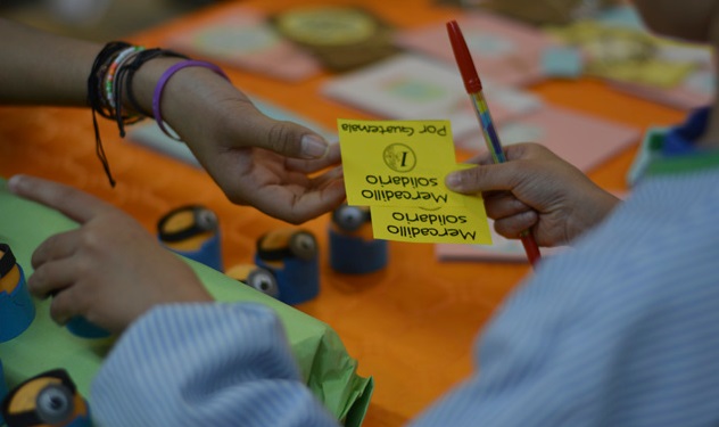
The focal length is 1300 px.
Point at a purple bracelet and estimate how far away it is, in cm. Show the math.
Location: (164, 83)
Edge pixels: (155, 120), (199, 60)
Apparent size = sqrt((199 - 155)^2 + (120 - 60)^2) = 74 px
Physical size ≈ 4.5 cm
Depth = focal length * physical size / apparent size = 1300 * 4.5 / 74 = 79.1 cm
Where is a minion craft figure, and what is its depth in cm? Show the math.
Location: (290, 263)
Edge pixels: (275, 230), (307, 300)
Apparent size = sqrt((307 - 275)^2 + (300 - 230)^2) = 77 px
Physical size ≈ 4.6 cm
Depth = focal length * physical size / apparent size = 1300 * 4.6 / 77 = 77.7 cm
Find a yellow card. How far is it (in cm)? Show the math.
Location: (397, 163)
Edge pixels: (341, 152), (453, 167)
Apparent size = sqrt((453 - 341)^2 + (167 - 152)^2) = 113 px
Physical size ≈ 6.3 cm
Depth = focal length * physical size / apparent size = 1300 * 6.3 / 113 = 72.5 cm
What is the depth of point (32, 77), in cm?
83.7
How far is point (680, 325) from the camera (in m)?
0.562
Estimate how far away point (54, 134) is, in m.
0.977
